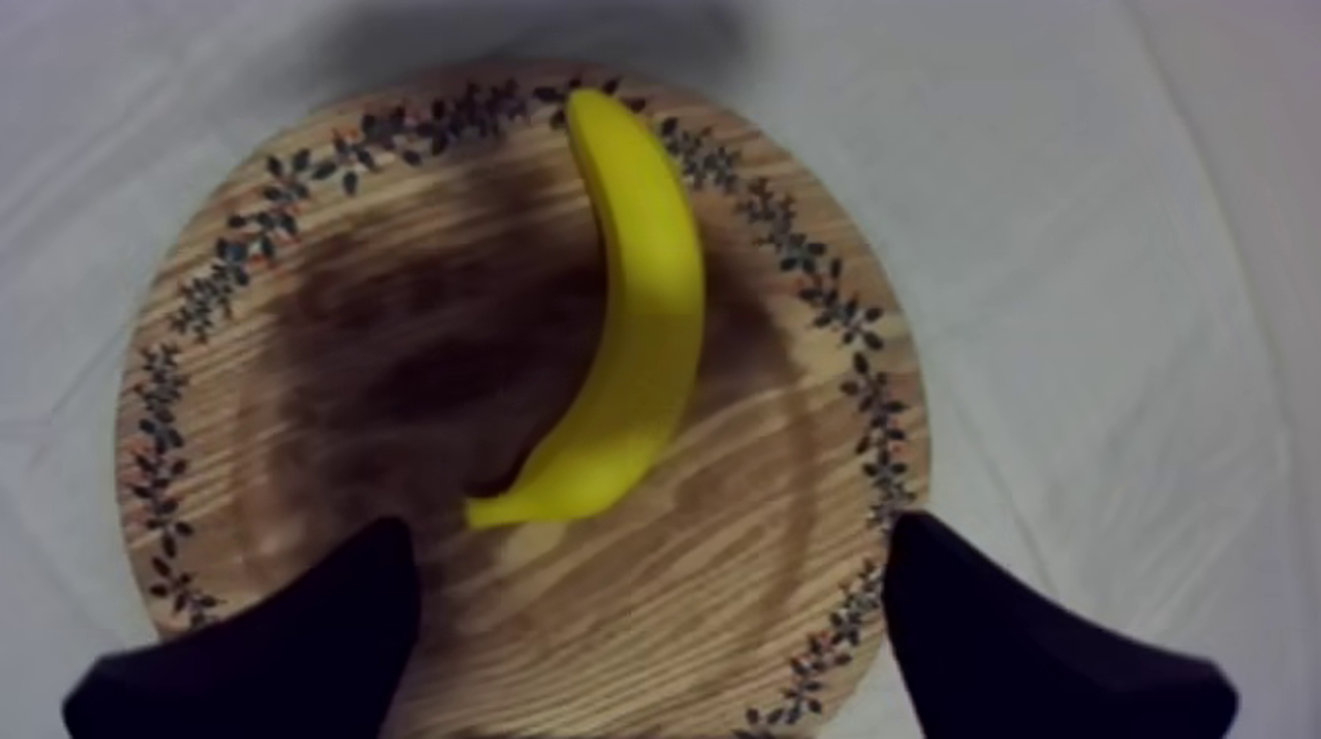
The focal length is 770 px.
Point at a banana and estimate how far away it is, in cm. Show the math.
Pixel: (633, 315)
Edge pixels: (561, 521), (657, 138)
Size in the image = √((657 − 561)² + (521 − 138)²) = 395 px
Physical size ≈ 12.5 cm
Distance = focal length × physical size ÷ size in the image = 770 × 12.5 ÷ 395 = 24.4 cm
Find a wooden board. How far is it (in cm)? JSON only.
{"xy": [333, 374], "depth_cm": 24.1}
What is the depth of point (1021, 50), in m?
0.290
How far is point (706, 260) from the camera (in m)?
0.263
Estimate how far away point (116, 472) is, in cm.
21.7
